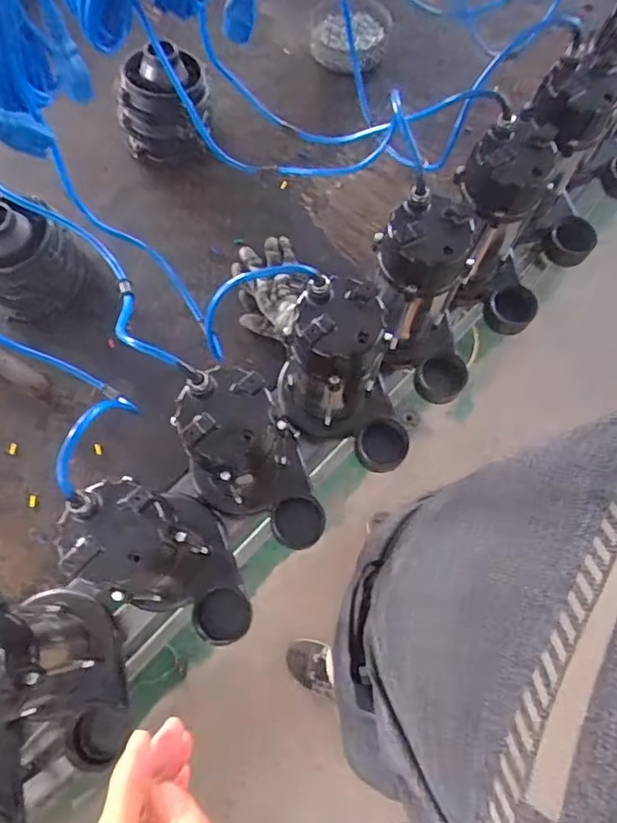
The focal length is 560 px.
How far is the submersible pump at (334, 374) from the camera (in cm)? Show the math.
Opposite edges: (333, 277), (370, 471)
Actual size ≈ 22.8 cm
Apparent size = √((370 − 333)² + (471 − 277)²) = 197 px
Distance from the camera = focal length × actual size / apparent size = 560 × 22.8 / 197 = 64.8 cm
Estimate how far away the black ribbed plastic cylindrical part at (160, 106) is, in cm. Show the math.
Opposite edges: (164, 39), (164, 162)
Actual size ≈ 18.7 cm
Apparent size = 162 − 39 = 123 px
Distance from the camera = focal length × actual size / apparent size = 560 × 18.7 / 123 = 85.1 cm
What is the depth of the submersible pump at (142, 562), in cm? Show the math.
Opposite edges: (57, 524), (252, 608)
Actual size ≈ 22.2 cm
Apparent size = √((252 − 57)² + (608 − 524)²) = 212 px
Distance from the camera = focal length × actual size / apparent size = 560 × 22.2 / 212 = 58.6 cm
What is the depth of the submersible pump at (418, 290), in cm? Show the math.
Opposite edges: (425, 184), (416, 390)
Actual size ≈ 25.1 cm
Apparent size = √((425 − 416)² + (390 − 184)²) = 206 px
Distance from the camera = focal length × actual size / apparent size = 560 × 25.1 / 206 = 68.2 cm
